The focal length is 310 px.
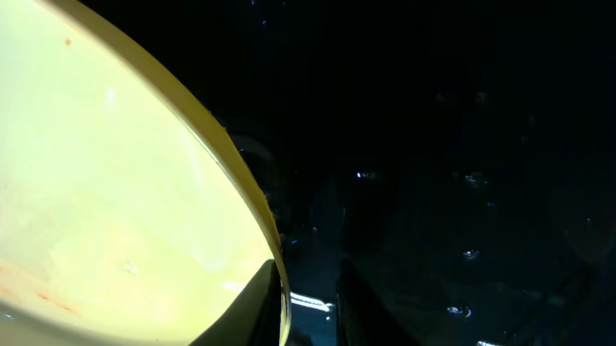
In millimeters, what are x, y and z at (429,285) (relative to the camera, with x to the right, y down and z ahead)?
(45, 42, 113)

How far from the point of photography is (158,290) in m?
0.137

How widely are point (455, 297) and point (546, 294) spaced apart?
0.029 meters

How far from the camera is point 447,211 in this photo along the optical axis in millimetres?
95

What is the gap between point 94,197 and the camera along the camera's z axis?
11.6cm

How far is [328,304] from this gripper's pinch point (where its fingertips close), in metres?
0.039

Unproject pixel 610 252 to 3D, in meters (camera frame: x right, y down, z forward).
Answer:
(0.092, 0.024, 0.094)

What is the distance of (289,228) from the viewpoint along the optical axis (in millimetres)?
108

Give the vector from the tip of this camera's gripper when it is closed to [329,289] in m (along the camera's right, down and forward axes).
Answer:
(0.010, 0.012, 0.028)

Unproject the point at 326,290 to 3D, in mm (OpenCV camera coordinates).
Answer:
(9, 47, 123)

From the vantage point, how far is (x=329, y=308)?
0.129 metres

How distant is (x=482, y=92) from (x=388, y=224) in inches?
1.86

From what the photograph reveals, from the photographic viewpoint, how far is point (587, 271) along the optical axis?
0.324 feet

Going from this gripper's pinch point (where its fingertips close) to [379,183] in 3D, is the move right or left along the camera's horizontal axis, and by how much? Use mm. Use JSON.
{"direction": "right", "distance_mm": 22}

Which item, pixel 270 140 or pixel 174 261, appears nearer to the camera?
pixel 270 140

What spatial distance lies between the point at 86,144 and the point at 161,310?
0.085 metres

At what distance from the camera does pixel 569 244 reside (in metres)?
0.095

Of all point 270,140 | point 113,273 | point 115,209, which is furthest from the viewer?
point 113,273

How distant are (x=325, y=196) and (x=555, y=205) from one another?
6.6 cm

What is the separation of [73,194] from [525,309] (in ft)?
0.567

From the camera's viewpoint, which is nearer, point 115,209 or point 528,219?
point 528,219

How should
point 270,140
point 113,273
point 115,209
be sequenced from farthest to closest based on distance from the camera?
point 113,273
point 115,209
point 270,140

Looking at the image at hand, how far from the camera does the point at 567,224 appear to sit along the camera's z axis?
0.091 metres

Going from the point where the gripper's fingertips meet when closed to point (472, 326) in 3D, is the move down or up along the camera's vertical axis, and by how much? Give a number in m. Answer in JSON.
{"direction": "down", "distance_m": 0.026}

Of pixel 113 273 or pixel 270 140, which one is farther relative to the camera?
pixel 113 273

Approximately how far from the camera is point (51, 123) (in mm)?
101
